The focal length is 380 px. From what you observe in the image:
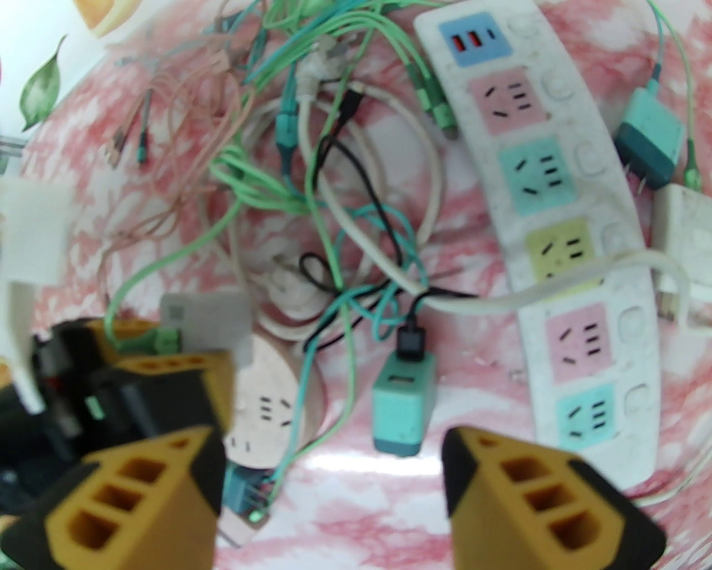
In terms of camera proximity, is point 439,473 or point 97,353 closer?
point 97,353

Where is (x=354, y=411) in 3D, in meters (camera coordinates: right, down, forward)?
(0.013, 0.089, 0.225)

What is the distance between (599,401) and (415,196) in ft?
0.508

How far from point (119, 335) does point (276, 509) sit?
190 mm

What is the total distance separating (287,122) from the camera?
0.216 metres

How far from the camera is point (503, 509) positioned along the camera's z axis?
53mm

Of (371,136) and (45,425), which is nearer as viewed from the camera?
(45,425)

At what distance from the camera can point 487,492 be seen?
0.062 m

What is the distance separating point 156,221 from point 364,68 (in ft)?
0.697

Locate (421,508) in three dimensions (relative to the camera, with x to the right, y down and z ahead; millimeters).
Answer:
(60, 160, 206)

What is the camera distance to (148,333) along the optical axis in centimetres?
17.8

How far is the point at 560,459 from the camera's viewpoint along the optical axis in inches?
2.41

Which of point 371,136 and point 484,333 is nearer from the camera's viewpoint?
point 484,333

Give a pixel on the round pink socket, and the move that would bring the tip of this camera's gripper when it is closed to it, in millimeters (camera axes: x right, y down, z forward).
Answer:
(278, 384), offset (-35, 18, 123)

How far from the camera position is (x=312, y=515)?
23.9 cm

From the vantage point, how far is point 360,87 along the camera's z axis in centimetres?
20.8

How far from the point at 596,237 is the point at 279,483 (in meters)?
0.252

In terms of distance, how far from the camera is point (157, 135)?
11.75 inches
